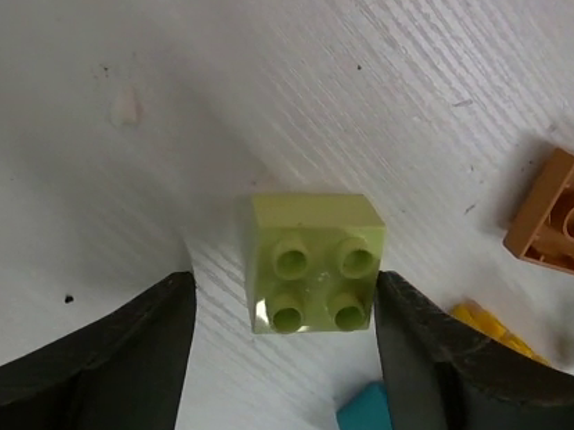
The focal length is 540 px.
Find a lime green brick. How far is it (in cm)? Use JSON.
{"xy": [315, 243], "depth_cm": 13.2}
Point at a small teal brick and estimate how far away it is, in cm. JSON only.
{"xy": [363, 419], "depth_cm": 17.3}
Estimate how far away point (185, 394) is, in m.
0.167
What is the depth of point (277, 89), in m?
0.131
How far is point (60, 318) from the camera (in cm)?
14.8
